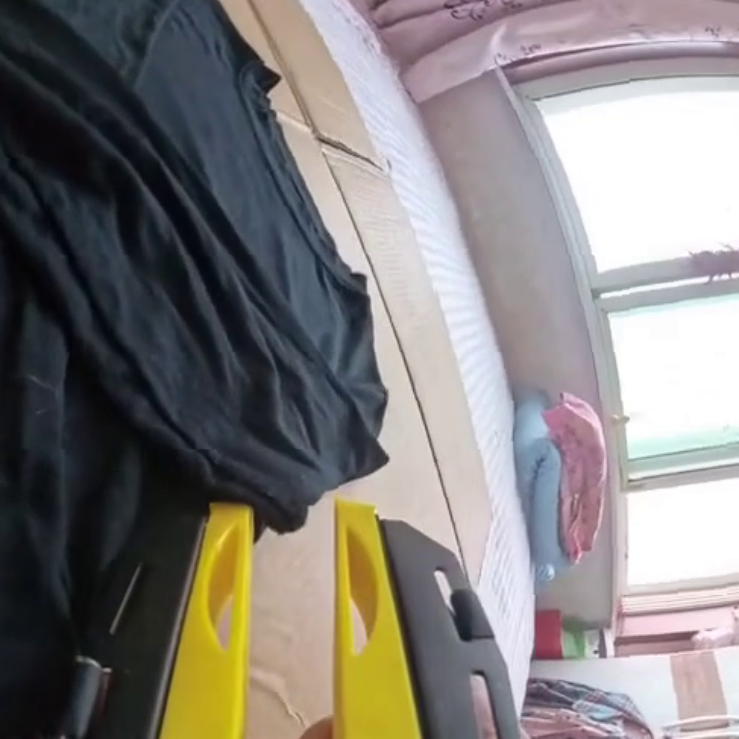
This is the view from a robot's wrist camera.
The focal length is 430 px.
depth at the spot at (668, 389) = 8.5 ft
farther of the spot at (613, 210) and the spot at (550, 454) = the spot at (613, 210)
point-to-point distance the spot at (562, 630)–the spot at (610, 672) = 1.8 ft
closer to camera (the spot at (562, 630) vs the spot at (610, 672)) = the spot at (610, 672)
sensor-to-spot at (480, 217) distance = 8.1 ft
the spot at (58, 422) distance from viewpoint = 0.5 ft
